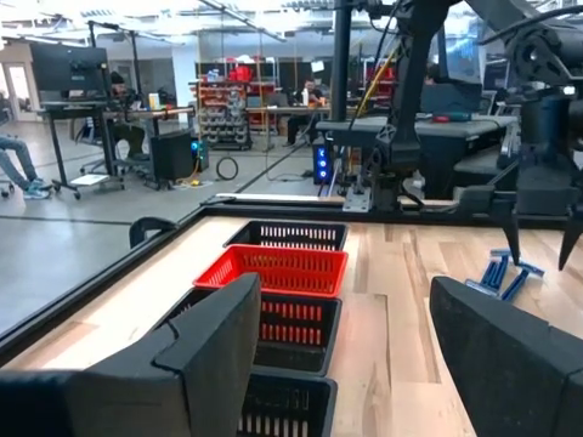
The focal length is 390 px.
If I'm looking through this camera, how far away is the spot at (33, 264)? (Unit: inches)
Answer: 97.8 in.
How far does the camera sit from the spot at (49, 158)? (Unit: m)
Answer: 4.532 m.
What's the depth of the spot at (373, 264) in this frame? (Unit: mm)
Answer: 606 mm.
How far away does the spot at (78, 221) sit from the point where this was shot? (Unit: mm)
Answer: 3082 mm.
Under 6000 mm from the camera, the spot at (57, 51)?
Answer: Yep.
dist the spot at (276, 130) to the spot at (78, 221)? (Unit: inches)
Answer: 94.3 in.
